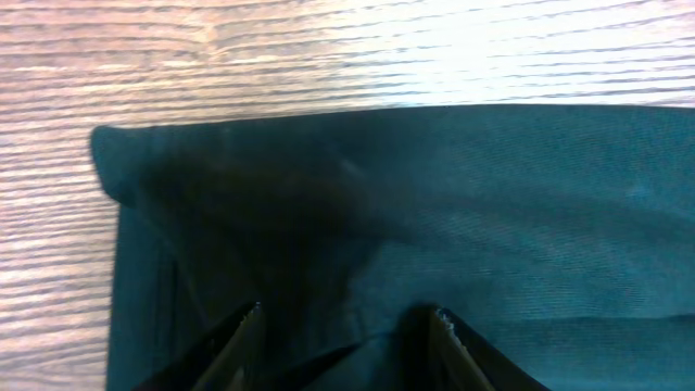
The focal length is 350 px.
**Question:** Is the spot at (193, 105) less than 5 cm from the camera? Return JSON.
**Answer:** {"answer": false}

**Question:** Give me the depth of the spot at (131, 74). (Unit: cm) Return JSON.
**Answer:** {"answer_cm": 11.1}

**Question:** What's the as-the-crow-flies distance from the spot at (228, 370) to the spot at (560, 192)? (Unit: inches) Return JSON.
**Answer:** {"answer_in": 3.9}

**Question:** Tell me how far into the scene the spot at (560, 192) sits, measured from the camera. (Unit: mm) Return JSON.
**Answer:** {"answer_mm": 104}

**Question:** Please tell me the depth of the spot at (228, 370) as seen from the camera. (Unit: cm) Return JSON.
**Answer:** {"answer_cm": 6.8}

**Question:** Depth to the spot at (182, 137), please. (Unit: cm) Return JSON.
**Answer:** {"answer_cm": 10.7}

